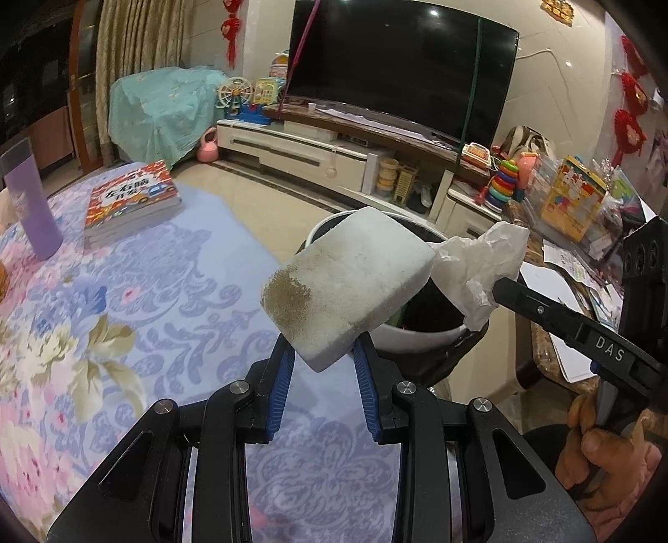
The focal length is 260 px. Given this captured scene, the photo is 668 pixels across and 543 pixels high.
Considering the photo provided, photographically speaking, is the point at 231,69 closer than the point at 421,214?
No

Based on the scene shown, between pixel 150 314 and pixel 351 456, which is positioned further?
pixel 150 314

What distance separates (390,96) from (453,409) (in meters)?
1.388

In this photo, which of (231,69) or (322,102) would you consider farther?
(231,69)

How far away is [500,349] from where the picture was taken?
0.443 m

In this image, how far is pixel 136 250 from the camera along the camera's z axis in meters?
0.271

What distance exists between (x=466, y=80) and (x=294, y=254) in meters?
1.131

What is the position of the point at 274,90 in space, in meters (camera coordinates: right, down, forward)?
(-0.303, -1.189, 1.337)

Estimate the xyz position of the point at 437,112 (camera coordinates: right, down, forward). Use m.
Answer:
(0.552, -0.771, 0.959)

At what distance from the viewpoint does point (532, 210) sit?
1.857 ft

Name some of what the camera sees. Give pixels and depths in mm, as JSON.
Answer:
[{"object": "white sponge block", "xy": [346, 284], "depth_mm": 110}]

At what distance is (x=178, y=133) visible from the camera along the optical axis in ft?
4.443

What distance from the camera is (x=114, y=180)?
0.344 m

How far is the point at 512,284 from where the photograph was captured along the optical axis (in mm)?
130

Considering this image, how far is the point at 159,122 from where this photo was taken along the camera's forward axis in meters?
1.205

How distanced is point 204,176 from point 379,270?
1769 millimetres

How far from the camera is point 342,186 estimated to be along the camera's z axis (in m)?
1.293

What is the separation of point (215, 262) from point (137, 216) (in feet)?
0.543
